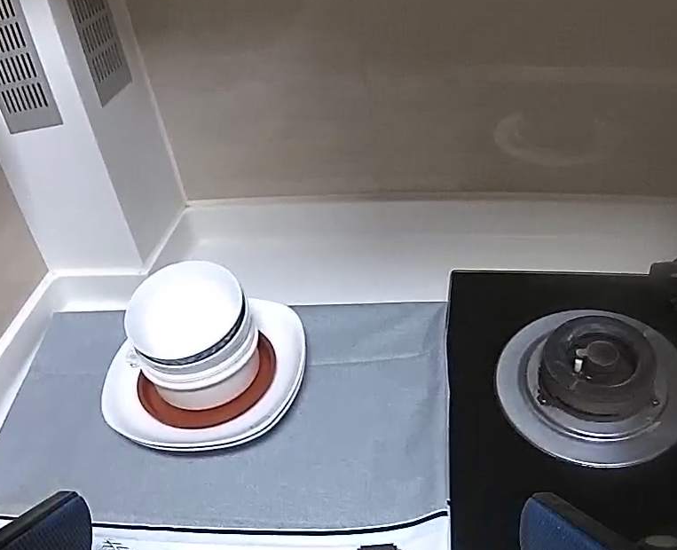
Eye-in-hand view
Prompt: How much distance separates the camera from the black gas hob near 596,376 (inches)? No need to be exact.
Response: Approximately 23 in

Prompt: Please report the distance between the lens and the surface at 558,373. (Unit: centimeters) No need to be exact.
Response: Approximately 59 cm

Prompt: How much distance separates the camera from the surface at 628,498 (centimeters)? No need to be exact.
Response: Approximately 52 cm

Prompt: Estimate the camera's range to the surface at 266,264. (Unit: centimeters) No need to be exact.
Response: Approximately 84 cm

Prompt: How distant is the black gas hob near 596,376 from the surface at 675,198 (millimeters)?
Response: Approximately 317 mm

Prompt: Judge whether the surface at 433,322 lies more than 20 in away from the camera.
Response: Yep

